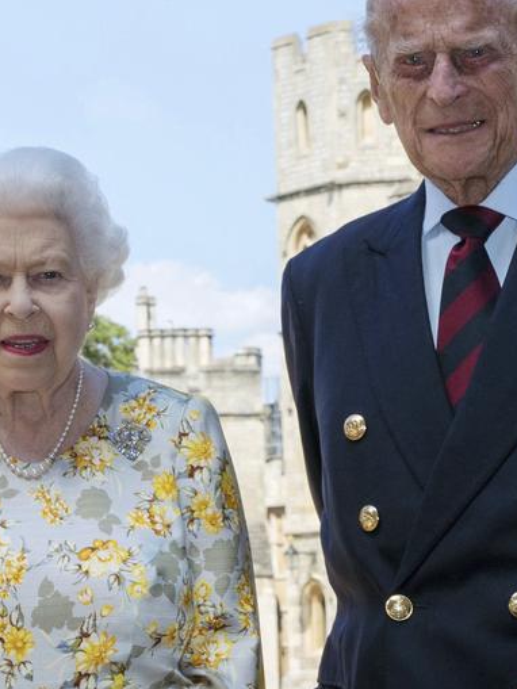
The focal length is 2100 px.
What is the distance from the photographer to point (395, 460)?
148 inches

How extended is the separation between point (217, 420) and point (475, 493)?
949 millimetres

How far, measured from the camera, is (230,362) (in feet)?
196

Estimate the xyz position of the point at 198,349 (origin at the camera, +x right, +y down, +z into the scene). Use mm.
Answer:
(-1757, 159, 61442)

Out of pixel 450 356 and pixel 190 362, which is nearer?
pixel 450 356

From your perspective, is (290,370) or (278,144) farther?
(278,144)

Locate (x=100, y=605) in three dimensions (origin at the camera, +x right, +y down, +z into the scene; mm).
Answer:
(-309, 511, 4106)

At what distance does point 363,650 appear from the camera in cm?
378

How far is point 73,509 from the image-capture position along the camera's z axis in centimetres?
422

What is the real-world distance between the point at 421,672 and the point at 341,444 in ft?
1.47

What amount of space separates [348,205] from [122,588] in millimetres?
39377

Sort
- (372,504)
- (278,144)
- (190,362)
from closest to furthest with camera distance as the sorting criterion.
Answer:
(372,504), (278,144), (190,362)

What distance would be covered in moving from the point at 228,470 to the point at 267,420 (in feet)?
183

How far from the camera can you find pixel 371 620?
12.4 feet

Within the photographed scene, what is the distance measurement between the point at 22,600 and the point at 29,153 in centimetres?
91

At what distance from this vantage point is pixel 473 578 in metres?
3.67

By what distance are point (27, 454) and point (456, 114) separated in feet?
3.75

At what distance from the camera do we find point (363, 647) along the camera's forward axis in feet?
12.4

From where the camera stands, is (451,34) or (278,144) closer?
(451,34)

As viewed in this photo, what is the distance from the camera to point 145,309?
228ft

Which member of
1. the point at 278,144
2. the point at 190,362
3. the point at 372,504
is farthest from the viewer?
the point at 190,362

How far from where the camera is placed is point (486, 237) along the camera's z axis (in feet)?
12.8

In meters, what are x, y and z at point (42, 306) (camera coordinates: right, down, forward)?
(-0.43, -0.07, 4.18)
